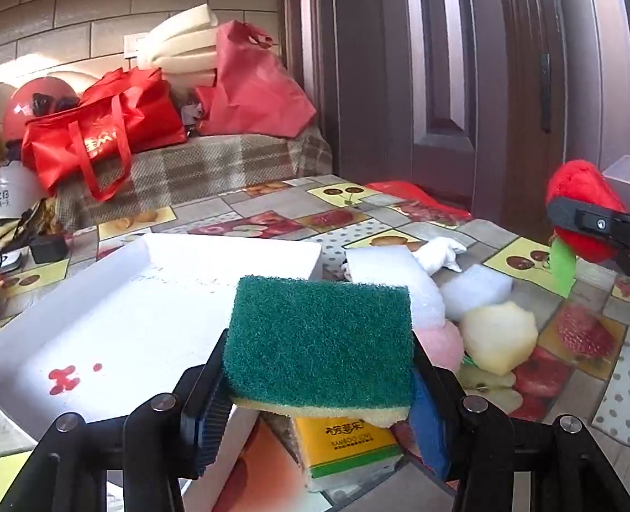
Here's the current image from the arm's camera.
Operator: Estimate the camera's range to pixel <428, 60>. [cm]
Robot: About 78.1 centimeters from the camera.
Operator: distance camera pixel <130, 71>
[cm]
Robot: 69.0 centimeters, roughly.
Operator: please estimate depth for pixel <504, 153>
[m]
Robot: It's roughly 0.666 meters from the lens.
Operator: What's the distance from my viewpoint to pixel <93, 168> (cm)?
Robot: 63.6 centimeters.
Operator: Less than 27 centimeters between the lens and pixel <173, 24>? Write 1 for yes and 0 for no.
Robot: 0
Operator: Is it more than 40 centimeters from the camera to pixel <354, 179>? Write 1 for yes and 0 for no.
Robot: 1
